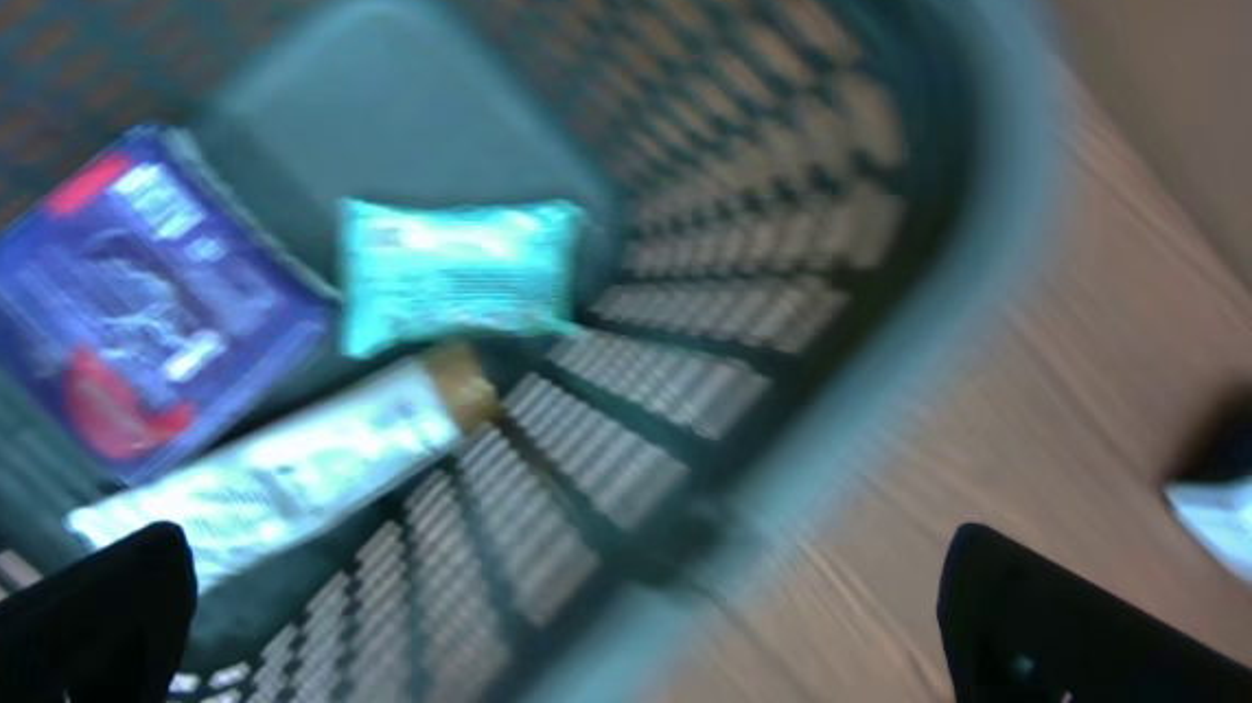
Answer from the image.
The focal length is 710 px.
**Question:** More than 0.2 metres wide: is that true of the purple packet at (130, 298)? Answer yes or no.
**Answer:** No.

